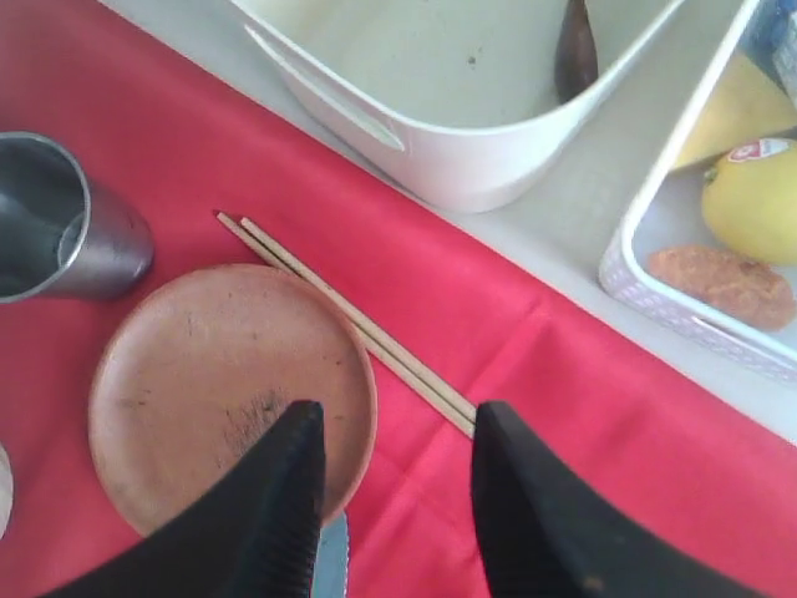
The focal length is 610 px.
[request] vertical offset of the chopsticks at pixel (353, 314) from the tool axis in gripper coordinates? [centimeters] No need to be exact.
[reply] Down 6 centimeters.
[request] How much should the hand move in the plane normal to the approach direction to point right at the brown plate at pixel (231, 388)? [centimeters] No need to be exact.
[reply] Left 9 centimeters, down 9 centimeters.
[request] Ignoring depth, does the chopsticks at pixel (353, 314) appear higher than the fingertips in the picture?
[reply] Yes.
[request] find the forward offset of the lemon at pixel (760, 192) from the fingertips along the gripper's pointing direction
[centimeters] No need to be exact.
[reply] 16 centimeters.
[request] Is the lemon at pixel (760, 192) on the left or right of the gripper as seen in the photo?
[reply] Right.
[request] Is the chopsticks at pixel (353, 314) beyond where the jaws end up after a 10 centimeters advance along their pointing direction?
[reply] Yes.
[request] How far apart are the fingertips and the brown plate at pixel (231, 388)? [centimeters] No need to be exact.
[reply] 22 centimeters.
